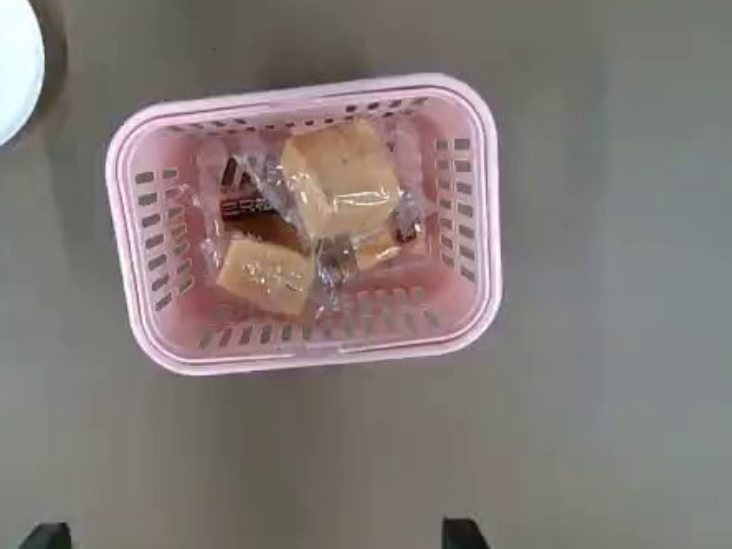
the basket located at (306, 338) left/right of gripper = right
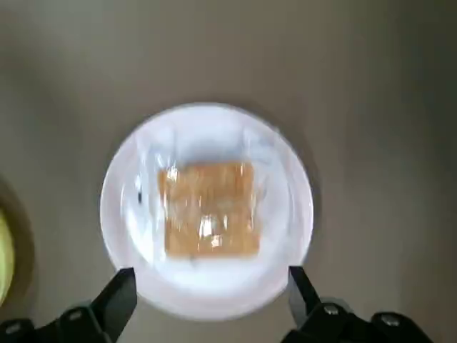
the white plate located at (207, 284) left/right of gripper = left
